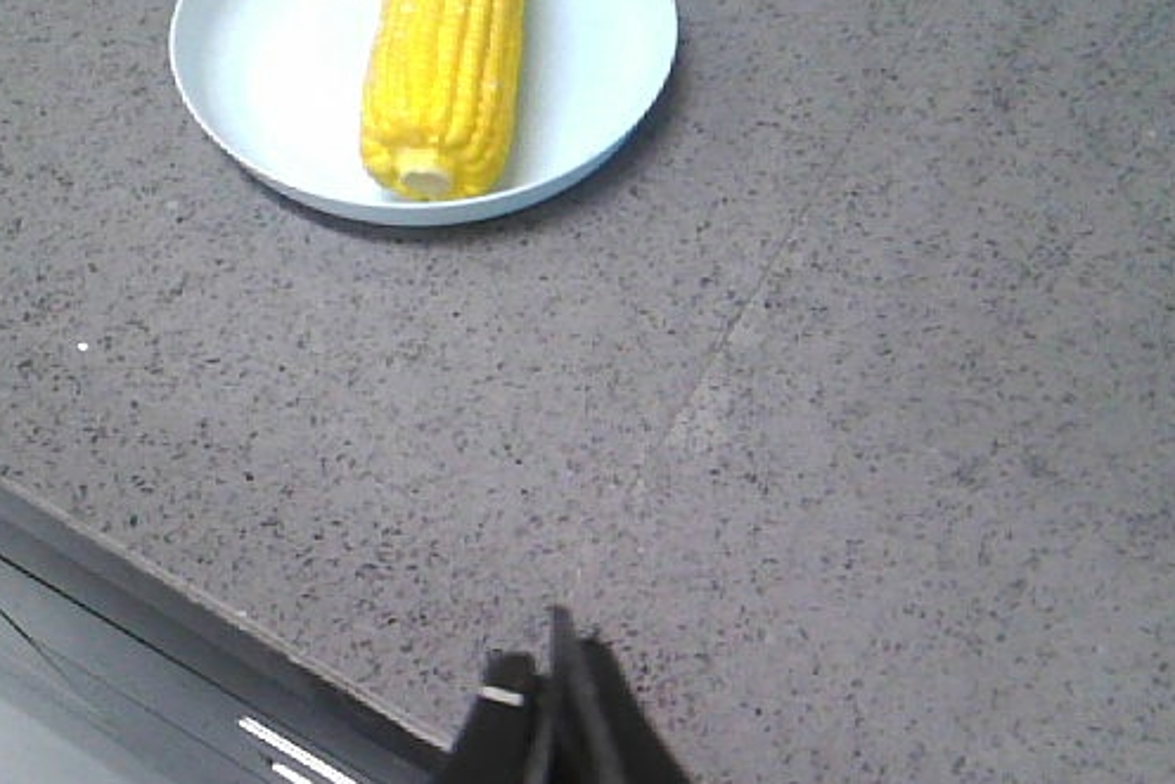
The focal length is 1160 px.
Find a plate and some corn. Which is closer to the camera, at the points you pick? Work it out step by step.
Plate: pixel (275, 10), depth ≈ 45.5 cm
Corn: pixel (444, 62), depth ≈ 37.6 cm
Compare the depths: 37.6 < 45.5
Closer to the camera: corn
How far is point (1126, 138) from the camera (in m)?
0.425
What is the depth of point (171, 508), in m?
0.343
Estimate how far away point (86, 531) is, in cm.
33.7
